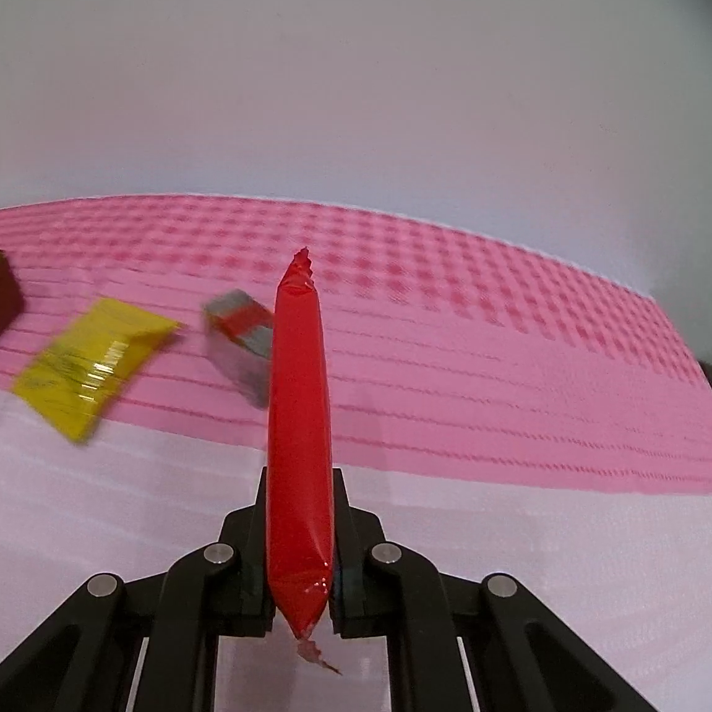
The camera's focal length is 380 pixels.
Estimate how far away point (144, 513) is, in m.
0.15
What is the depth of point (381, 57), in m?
0.26
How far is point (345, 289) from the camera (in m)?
0.27
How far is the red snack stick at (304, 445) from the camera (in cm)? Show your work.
True size ~ 1.4 cm
Edges: (267, 445), (331, 445)
Size in pixels = 331 - 267 = 64 px
Distance from the camera = focal length * true size / size in pixels = 380 * 1.4 / 64 = 8.3 cm
